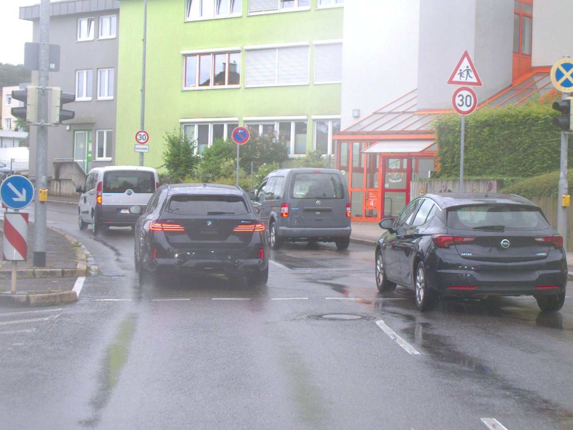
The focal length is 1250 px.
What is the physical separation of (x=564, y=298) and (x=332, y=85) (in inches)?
1580

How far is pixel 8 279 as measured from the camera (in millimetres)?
19149

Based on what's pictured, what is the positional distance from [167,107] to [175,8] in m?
4.73

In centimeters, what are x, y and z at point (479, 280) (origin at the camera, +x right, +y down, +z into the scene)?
(220, 74, 1430)

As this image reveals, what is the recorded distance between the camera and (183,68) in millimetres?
59937

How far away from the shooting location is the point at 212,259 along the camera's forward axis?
682 inches

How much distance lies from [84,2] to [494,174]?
40.0m

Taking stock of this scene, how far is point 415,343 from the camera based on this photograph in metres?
12.3

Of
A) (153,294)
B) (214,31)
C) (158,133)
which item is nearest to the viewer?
(153,294)

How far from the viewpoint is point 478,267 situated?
14.3 meters

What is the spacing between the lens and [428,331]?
14309mm

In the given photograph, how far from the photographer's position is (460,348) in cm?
1433

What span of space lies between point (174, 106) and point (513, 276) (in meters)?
47.1

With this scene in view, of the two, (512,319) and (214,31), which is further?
(214,31)

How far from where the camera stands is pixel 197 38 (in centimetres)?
5936

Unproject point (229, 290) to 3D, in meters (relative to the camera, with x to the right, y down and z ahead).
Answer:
(-0.78, 1.04, 17.32)

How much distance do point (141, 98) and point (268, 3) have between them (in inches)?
355

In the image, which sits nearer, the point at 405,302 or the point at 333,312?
the point at 333,312

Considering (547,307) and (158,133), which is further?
(158,133)

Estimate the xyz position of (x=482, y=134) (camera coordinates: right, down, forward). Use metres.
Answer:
(5.15, -2.11, 32.82)

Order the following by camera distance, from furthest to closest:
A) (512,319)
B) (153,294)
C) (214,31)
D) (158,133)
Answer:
(214,31) → (158,133) → (153,294) → (512,319)

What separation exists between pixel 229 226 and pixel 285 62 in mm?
39105

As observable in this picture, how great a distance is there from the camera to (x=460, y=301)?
14.4m
